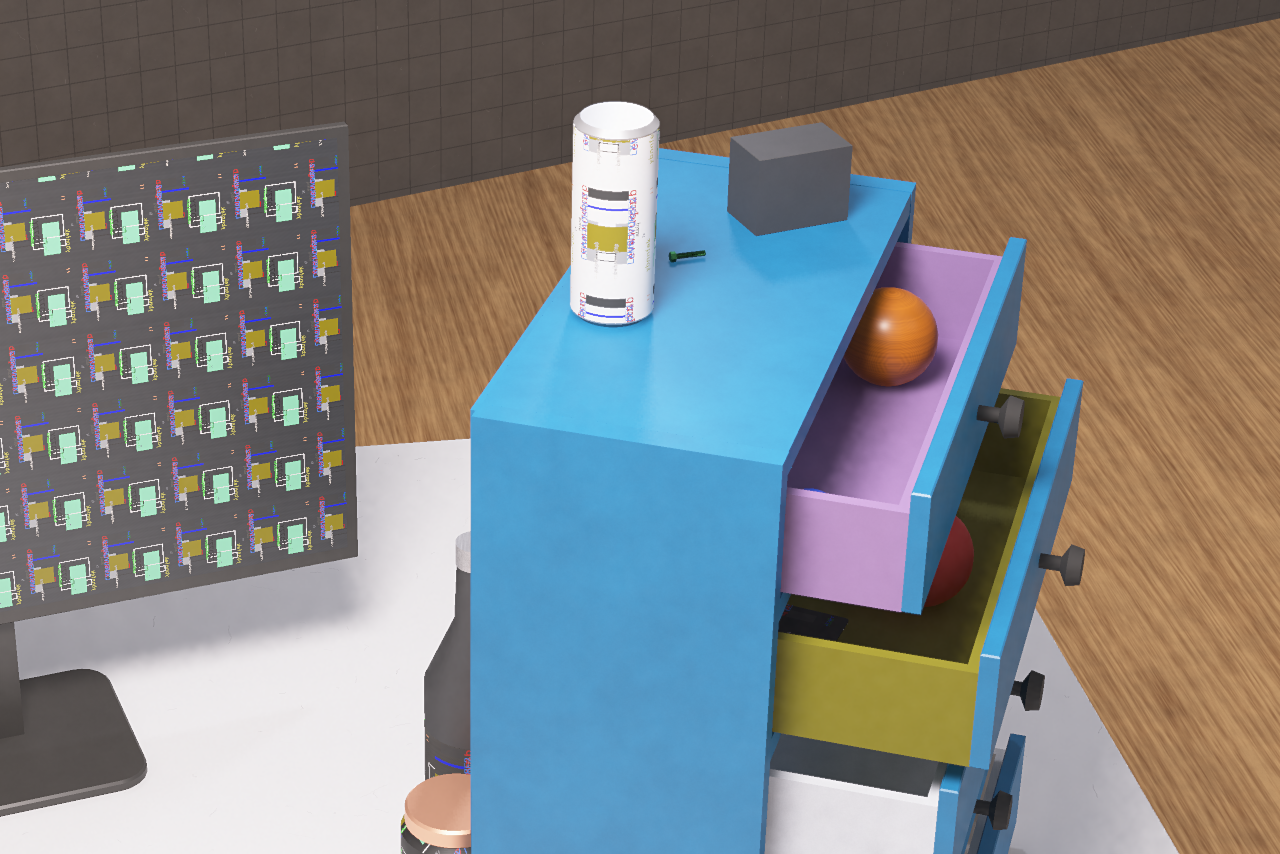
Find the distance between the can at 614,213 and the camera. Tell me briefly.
From the lens, the can at 614,213 is about 1.76 meters away.

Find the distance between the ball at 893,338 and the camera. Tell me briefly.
From the lens, the ball at 893,338 is about 1.91 meters away.

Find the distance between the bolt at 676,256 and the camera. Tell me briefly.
From the lens, the bolt at 676,256 is about 1.88 meters away.

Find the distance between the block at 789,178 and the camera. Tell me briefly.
From the lens, the block at 789,178 is about 1.92 meters away.

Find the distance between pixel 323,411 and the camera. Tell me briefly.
From the lens, pixel 323,411 is about 2.25 meters away.

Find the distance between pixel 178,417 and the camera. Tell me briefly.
From the lens, pixel 178,417 is about 2.20 meters away.

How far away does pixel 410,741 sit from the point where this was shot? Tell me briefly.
Pixel 410,741 appears at a camera distance of 2.31 meters.

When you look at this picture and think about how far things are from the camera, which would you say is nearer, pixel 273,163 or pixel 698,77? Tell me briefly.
In the depth comparison of pixel 273,163 and pixel 698,77, the closer one is pixel 273,163.

